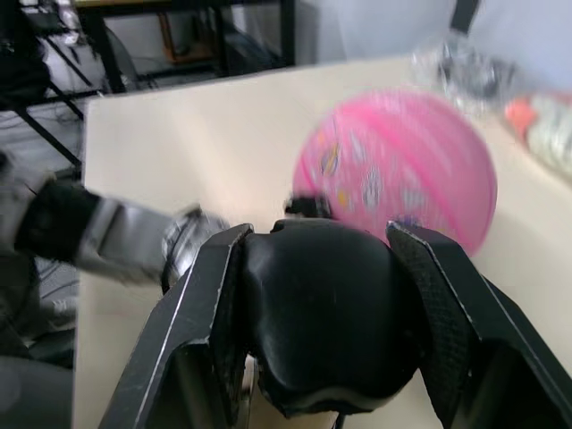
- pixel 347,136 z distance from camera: 26.3 cm
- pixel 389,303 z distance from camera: 7.2 cm
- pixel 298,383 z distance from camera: 6.2 cm
